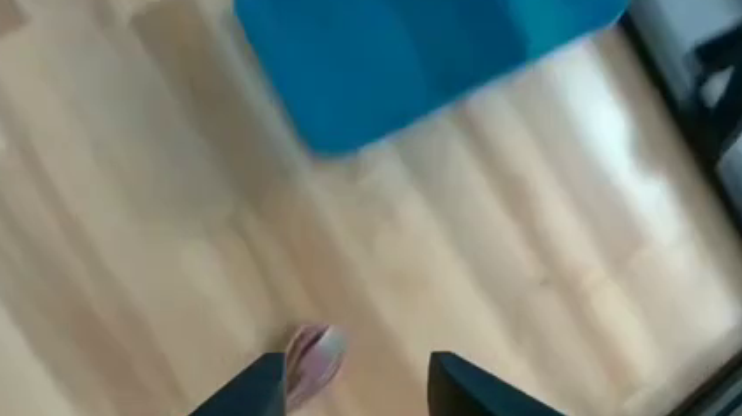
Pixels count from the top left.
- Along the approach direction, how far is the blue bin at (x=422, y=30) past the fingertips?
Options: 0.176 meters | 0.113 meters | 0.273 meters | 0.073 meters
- 0.273 meters
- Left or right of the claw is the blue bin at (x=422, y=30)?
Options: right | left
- right
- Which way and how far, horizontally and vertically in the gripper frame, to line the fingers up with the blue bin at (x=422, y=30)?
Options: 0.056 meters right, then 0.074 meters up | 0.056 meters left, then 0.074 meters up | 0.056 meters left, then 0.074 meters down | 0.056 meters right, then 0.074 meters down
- 0.056 meters right, then 0.074 meters up
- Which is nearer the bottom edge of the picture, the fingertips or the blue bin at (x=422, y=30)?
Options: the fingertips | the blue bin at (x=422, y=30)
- the fingertips
